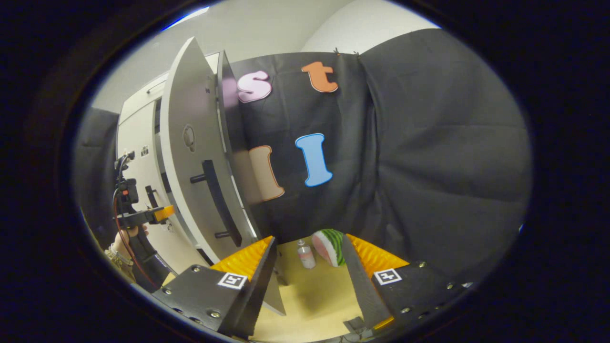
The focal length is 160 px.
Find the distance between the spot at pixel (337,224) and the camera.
726 mm
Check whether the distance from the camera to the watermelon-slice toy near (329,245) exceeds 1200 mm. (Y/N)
N
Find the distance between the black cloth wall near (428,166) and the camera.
375 mm
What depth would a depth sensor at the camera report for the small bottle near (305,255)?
485 mm
